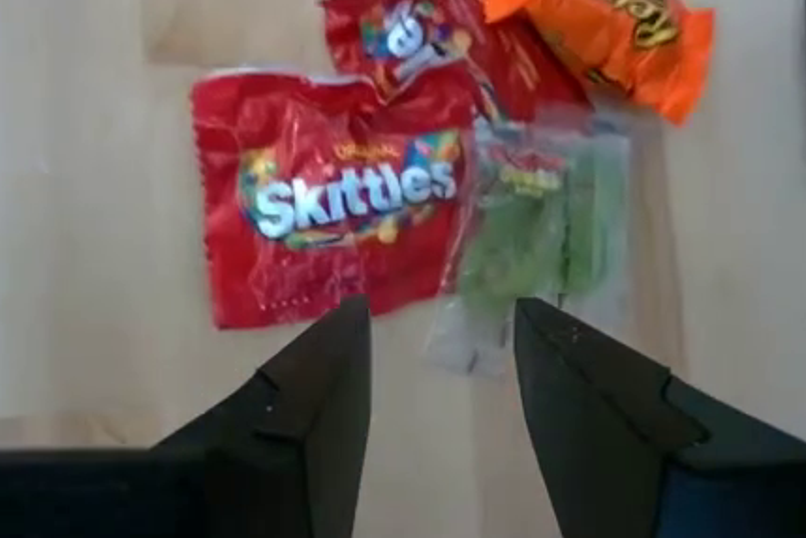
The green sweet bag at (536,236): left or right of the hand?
Right
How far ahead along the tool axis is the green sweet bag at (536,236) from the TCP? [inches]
3.0 in
